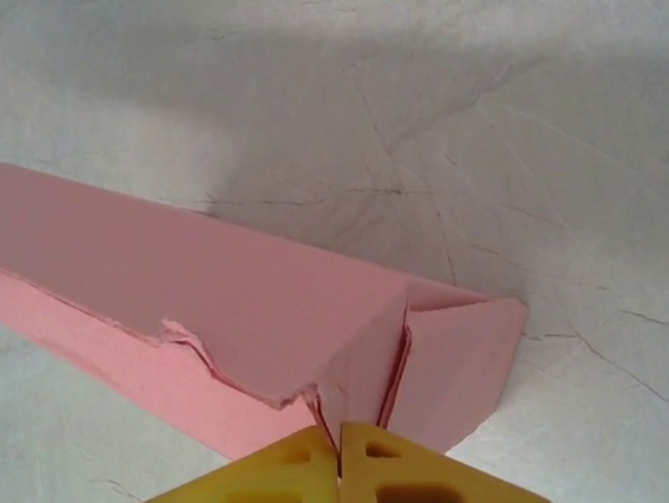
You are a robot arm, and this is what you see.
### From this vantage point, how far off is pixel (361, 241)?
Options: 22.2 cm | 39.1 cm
22.2 cm

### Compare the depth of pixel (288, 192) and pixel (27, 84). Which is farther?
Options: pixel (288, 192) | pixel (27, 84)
pixel (27, 84)

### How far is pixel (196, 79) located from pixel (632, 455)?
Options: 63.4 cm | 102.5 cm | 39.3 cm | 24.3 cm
24.3 cm

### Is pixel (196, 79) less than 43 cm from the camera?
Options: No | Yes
Yes

